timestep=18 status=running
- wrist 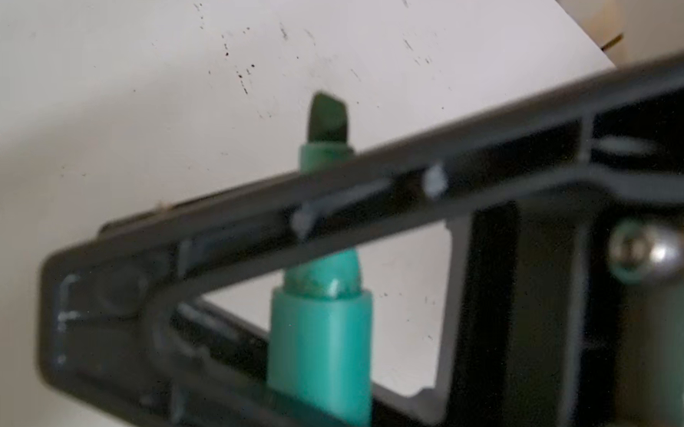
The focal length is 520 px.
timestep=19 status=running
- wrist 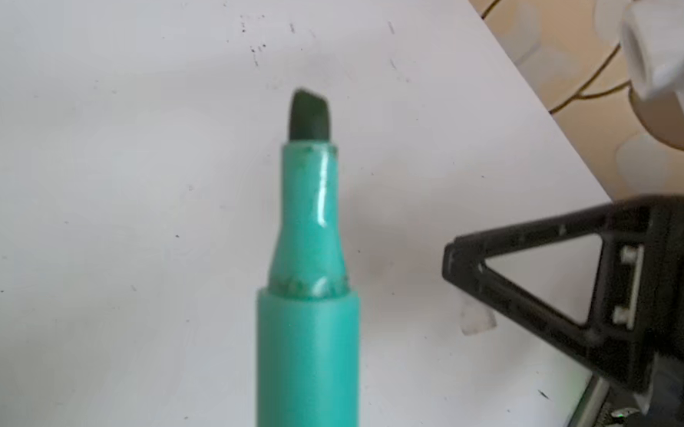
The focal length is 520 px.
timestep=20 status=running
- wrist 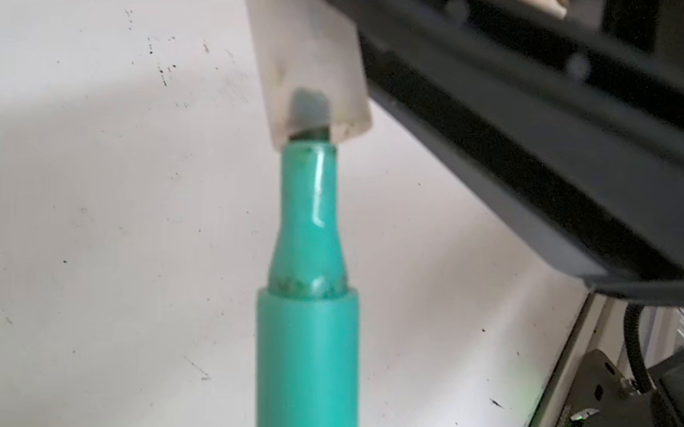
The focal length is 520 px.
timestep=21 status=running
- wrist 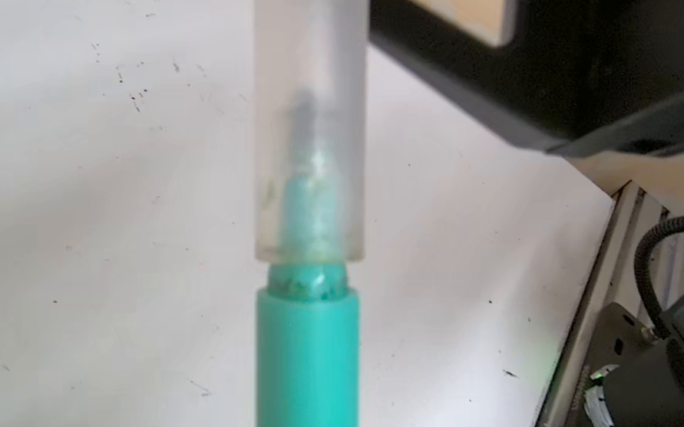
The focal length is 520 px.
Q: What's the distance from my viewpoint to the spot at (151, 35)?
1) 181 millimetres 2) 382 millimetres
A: 2) 382 millimetres
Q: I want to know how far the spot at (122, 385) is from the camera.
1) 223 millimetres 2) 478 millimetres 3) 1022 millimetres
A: 1) 223 millimetres
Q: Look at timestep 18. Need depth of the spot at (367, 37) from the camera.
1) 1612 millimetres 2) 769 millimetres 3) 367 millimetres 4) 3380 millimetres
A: 3) 367 millimetres
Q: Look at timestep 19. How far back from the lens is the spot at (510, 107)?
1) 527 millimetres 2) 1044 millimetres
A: 1) 527 millimetres
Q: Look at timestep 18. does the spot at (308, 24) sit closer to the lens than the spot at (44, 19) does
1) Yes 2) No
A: 2) No
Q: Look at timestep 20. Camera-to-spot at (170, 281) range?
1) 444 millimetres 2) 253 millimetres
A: 2) 253 millimetres
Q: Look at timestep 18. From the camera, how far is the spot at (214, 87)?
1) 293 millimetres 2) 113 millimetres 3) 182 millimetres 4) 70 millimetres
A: 1) 293 millimetres
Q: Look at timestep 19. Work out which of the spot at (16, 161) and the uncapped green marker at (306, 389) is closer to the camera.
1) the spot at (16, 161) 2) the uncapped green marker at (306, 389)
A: 2) the uncapped green marker at (306, 389)
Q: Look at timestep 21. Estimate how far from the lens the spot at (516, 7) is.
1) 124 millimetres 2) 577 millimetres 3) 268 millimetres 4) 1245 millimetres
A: 1) 124 millimetres
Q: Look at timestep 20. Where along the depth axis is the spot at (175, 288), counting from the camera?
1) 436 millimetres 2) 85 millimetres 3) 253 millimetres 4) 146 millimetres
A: 3) 253 millimetres
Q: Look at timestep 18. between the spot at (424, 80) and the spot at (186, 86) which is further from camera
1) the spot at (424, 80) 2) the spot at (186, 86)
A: 1) the spot at (424, 80)
